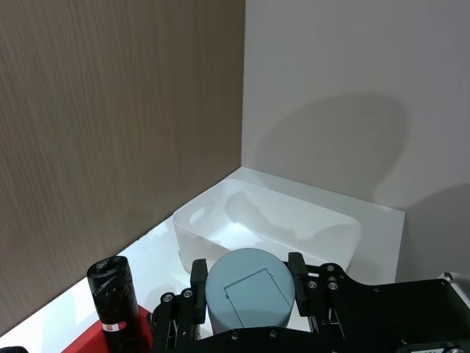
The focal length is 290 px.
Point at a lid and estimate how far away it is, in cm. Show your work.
Location: (250, 290)
Opposite edges: (206, 293), (294, 284)
Size in the image = sqrt((294 - 206)**2 + (293 - 284)**2) = 88 px
True size ~ 5.1 cm
Depth = focal length * true size / size in the image = 290 * 5.1 / 88 = 16.8 cm
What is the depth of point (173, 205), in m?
0.715
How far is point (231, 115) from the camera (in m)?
0.831
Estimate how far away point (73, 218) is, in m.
0.487
